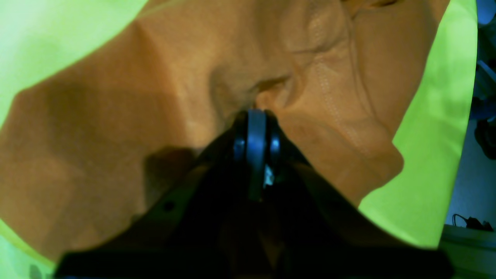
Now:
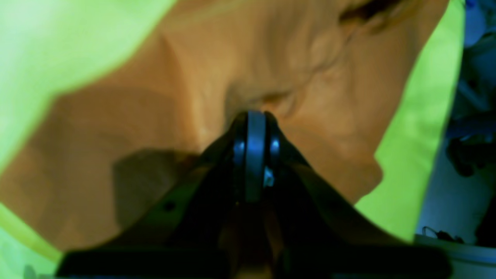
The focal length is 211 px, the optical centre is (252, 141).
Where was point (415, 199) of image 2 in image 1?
[442, 188]
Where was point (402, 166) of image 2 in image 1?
[426, 151]
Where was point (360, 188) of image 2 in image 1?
[378, 177]
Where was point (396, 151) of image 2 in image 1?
[420, 135]
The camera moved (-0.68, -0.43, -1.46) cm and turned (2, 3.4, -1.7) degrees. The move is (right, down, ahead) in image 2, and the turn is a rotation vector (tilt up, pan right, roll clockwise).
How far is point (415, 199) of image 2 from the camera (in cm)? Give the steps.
Same point in image 1: (442, 188)
Lens distortion: small
Without the rotation = (442, 188) rotated by (-2, -3.4, 1.7) degrees = (420, 199)
Parallax in x = 420 - 415 = 5 px, too small to triangulate
Estimated depth ≈ 18.1 cm
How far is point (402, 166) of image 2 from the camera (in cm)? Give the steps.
Same point in image 1: (426, 151)
Lens distortion: small
Without the rotation = (426, 151) rotated by (-2, -3.4, 1.7) degrees = (406, 163)
Parallax in x = 406 - 402 = 4 px, too small to triangulate
Estimated depth ≈ 18.0 cm
